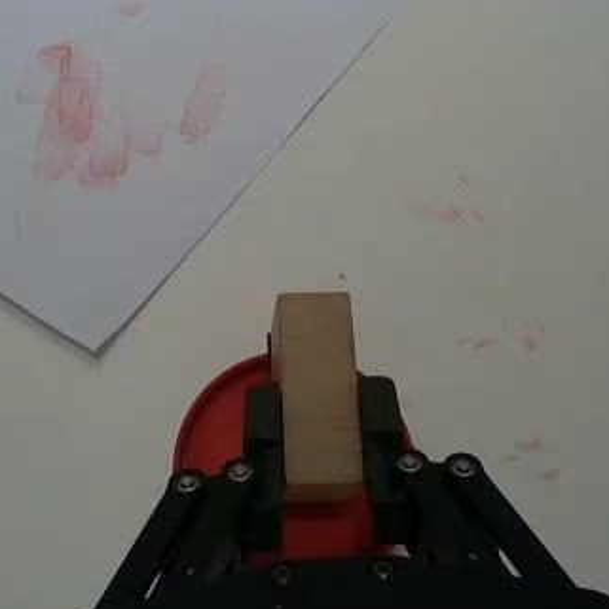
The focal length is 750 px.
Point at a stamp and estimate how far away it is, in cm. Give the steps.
Position in the image: (317, 389)
Opposite edges: (307, 292), (326, 502)
Apparent size = √((326 − 307)² + (502 − 292)²) = 211 px
Real size ≈ 4.6 cm
Distance = focal length × real size / apparent size = 750 × 4.6 / 211 = 16.4 cm
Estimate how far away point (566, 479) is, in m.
0.215
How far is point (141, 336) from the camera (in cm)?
22.4
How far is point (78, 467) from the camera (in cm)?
20.1
